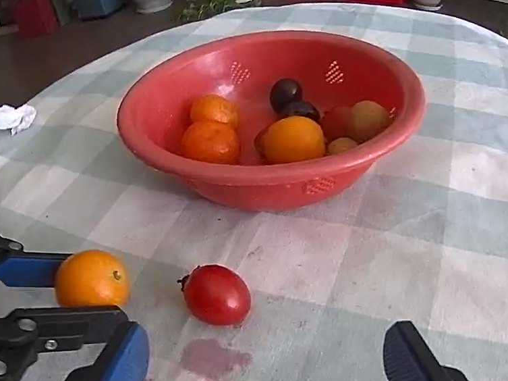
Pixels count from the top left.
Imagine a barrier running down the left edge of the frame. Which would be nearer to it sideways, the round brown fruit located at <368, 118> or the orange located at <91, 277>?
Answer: the orange
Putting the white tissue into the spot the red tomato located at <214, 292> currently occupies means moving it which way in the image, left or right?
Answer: right
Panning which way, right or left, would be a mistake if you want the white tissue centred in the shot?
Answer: right
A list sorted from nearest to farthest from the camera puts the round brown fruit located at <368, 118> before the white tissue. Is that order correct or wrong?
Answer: correct
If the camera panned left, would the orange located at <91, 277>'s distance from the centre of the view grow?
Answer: no
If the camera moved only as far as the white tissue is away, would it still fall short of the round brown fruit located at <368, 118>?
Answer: no
